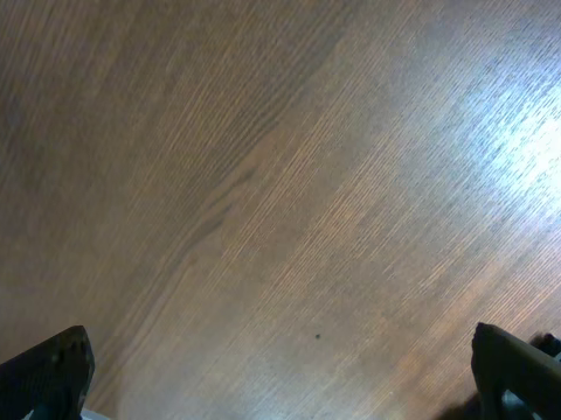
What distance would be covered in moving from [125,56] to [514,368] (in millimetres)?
297

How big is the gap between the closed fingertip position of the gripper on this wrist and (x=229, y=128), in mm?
226

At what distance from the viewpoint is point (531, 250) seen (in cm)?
32.7

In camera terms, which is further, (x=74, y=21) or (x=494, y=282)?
(x=494, y=282)

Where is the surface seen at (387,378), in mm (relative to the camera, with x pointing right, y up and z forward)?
(106, -167, 376)

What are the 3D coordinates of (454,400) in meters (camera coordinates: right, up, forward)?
(0.175, -0.193, 0.384)

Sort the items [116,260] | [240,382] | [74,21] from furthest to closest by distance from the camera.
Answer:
1. [240,382]
2. [116,260]
3. [74,21]

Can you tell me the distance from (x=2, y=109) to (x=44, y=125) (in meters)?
0.03

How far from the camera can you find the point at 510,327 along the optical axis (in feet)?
1.16

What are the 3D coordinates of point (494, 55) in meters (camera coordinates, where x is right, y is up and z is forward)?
(0.155, 0.112, 0.275)

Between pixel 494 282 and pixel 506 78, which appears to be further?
pixel 494 282

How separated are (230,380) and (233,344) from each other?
0.147ft

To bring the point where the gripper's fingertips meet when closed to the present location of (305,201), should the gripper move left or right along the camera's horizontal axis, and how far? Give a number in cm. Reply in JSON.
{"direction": "right", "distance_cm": 2.3}

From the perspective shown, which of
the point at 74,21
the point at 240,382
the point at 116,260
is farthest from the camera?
the point at 240,382

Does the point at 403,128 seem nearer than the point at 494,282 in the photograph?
Yes

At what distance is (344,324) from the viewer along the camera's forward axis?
1.165 feet

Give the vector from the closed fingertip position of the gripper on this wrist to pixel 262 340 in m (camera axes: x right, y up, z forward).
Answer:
(-0.015, -0.090, 0.267)

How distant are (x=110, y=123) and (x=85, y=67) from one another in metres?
0.04

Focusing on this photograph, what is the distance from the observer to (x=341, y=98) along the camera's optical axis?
0.939 ft

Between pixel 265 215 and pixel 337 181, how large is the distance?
6.5 centimetres

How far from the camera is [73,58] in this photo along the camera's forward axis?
10.95 inches

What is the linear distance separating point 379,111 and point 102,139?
218 millimetres

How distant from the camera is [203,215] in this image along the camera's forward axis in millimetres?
319

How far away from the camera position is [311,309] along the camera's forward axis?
0.35 metres

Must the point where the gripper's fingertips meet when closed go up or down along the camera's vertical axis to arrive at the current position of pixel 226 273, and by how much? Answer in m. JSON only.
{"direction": "down", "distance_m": 0.022}

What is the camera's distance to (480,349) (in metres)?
0.09

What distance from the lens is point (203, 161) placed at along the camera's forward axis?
11.96 inches
